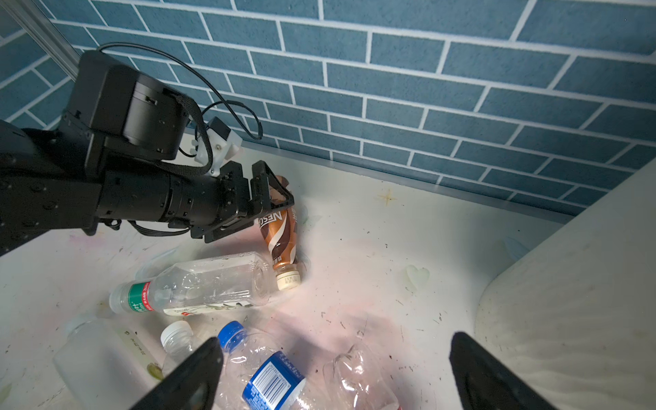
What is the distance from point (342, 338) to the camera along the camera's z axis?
1.017 feet

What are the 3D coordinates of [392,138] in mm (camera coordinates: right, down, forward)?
(101, -123, 401)

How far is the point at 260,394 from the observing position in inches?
9.41

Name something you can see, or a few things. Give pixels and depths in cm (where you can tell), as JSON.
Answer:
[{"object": "brown bottle", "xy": [280, 231], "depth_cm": 33.7}, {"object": "blue-labelled bottle", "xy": [273, 376], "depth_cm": 24.7}, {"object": "clear bottle", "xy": [198, 283]}, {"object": "bin", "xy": [567, 301], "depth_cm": 18.2}]

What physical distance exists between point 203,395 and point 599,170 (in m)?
0.504

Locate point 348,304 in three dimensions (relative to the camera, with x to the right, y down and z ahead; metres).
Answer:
(0.021, 0.120, 0.331)

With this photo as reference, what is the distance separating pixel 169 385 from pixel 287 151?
465mm

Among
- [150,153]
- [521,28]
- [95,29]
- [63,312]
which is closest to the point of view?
[150,153]

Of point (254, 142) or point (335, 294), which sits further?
point (254, 142)

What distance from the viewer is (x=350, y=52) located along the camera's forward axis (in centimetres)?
31.0

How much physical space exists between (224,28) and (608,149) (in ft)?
1.802

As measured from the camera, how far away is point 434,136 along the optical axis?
1.216 feet

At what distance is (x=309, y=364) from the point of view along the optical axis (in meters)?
0.297

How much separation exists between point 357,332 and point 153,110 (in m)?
0.311

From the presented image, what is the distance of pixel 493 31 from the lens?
24.8 cm

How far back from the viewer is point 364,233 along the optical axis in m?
0.384

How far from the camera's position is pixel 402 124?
0.371 metres

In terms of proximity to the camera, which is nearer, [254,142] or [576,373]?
[576,373]
